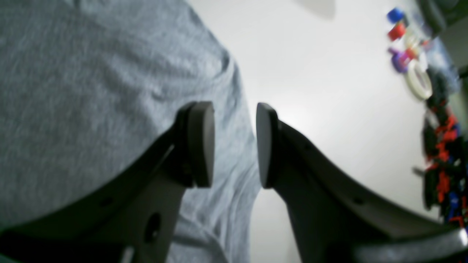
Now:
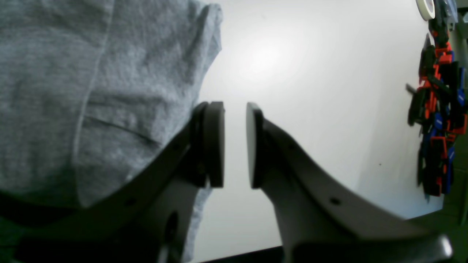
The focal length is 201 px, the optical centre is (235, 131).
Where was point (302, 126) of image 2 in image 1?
hidden
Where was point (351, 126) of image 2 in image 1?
hidden
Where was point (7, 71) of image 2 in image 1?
[39, 208]
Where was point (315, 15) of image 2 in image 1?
[304, 117]
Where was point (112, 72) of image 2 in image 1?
hidden
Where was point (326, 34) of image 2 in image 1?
[317, 131]
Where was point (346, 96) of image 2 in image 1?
hidden
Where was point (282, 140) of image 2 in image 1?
on the gripper
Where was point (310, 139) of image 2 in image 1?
hidden
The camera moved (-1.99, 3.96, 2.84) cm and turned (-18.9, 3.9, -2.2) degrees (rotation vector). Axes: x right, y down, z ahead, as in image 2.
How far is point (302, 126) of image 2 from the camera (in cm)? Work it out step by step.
In image 1: hidden, so can't triangulate
Depth ≈ 28.1 cm
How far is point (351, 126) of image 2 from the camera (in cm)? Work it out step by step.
In image 1: hidden, so can't triangulate
Depth ≈ 35.4 cm
